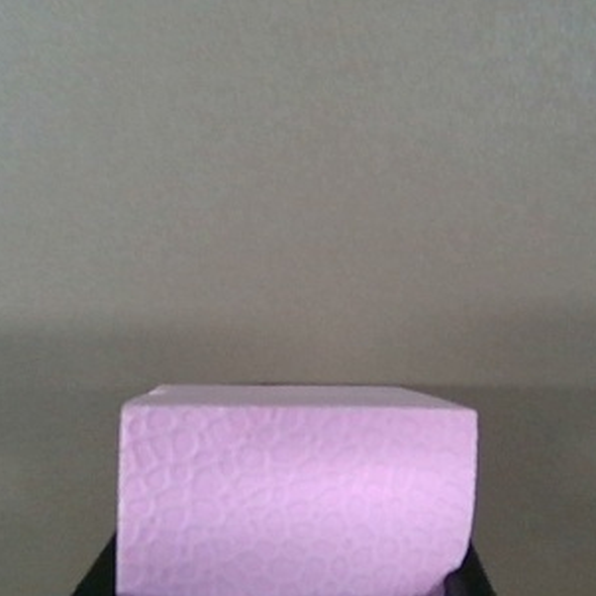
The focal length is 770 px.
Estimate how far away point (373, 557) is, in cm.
13.2
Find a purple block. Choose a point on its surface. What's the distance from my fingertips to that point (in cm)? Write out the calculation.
Where the fingertips would meet: at (294, 581), depth ≈ 16.4 cm
Purple block: at (294, 525), depth ≈ 13.0 cm
Forward = object depth - fingertip depth = 13.0 - 16.4 = -3.4 cm
Right of the fingertips ≈ 0.2 cm
Down from the fingertips ≈ -2.3 cm
Straight-line distance = √(forward² + right² + down²) = √((-3.4)² + 0.2² + (-2.3)²) = 4.1 cm
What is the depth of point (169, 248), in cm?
20.0
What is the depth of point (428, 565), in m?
0.134
